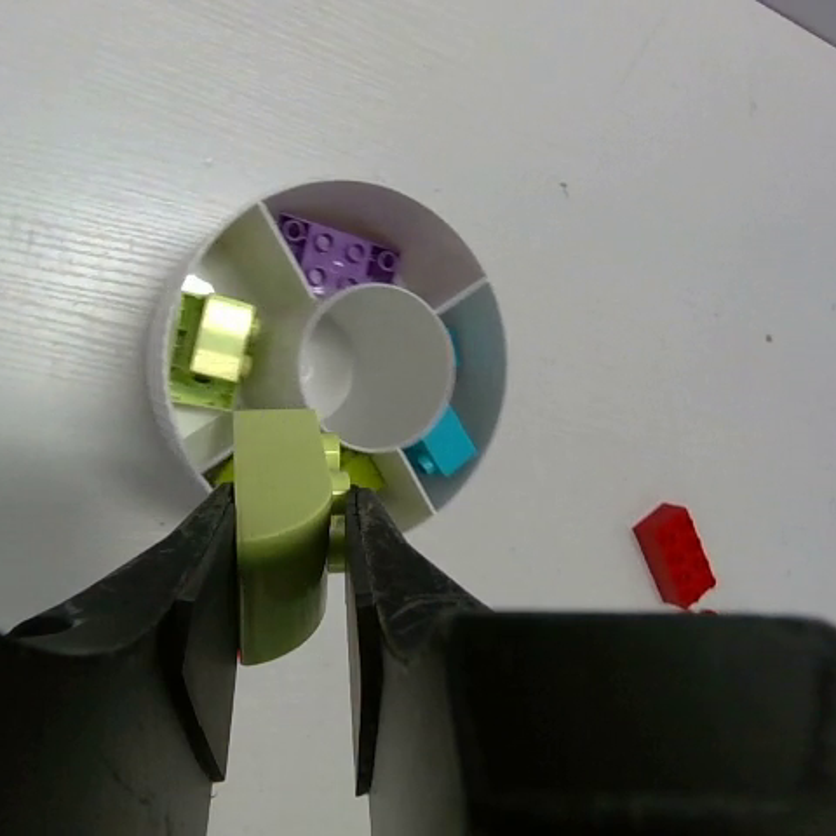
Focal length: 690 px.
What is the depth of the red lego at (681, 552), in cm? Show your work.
Real size ≈ 3.6 cm
Edge pixels: (648, 567), (701, 545)
Apparent size = √((701 - 648)² + (567 - 545)²) = 57 px
Depth = focal length × real size / apparent size = 690 × 3.6 / 57 = 43.6 cm
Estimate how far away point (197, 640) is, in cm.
9.0
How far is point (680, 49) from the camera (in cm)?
44.0
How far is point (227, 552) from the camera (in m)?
0.117
